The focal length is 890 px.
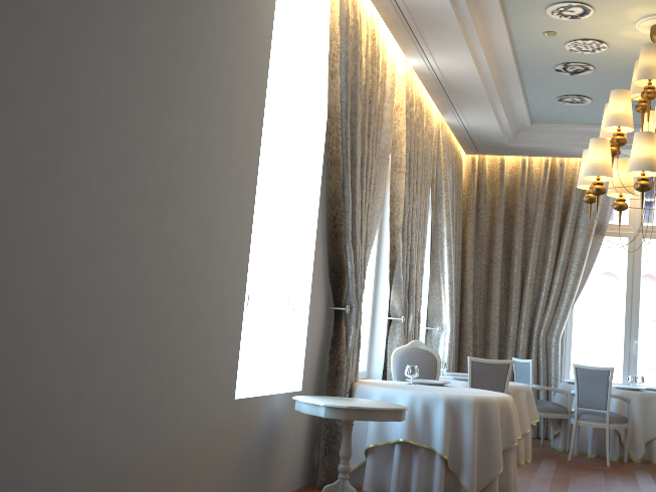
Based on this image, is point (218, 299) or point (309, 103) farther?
point (309, 103)

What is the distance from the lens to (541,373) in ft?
41.2

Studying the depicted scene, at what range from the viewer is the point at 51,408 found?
150 inches

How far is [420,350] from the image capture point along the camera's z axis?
892cm

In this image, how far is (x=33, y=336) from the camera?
3656 millimetres

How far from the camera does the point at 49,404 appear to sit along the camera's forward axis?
3.80 metres

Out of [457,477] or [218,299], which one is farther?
[457,477]

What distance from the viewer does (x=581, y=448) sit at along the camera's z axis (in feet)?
36.3

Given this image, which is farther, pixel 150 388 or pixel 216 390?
pixel 216 390

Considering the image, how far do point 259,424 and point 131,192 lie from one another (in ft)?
8.00

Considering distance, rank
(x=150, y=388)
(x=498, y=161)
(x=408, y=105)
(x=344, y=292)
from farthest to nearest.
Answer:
(x=498, y=161) → (x=408, y=105) → (x=344, y=292) → (x=150, y=388)

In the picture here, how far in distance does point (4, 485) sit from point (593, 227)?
10492 millimetres

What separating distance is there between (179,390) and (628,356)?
9.40 m

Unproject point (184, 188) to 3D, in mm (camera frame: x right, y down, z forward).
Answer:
(-776, -314, 4854)

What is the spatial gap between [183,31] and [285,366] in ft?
10.5

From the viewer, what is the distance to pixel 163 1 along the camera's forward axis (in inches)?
177

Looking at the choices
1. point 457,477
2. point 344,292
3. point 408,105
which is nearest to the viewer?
point 457,477

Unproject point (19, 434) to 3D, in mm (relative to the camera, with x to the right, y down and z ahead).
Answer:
(-1215, 741, 3617)

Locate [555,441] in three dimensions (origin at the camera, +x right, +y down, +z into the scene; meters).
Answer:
(2.96, 2.54, 11.59)

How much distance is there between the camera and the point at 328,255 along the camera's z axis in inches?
295

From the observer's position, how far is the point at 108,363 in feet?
13.9

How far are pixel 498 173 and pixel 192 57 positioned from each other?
8.99 m

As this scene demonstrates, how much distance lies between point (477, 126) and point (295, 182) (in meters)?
4.93
